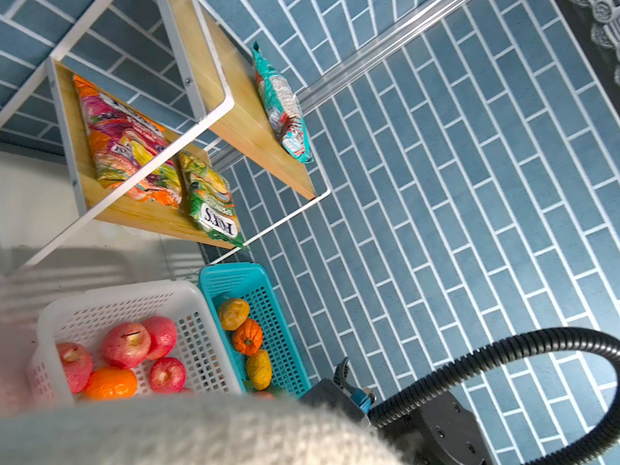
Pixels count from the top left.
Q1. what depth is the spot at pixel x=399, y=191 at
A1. 73.8 centimeters.

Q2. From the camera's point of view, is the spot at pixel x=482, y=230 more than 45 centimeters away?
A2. Yes.

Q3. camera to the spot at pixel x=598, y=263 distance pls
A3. 63.4 centimeters.

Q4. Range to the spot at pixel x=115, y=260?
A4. 56.6 centimeters.

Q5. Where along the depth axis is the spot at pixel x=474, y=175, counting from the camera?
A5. 69.9 centimeters.

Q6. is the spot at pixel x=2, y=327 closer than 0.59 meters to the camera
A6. Yes.

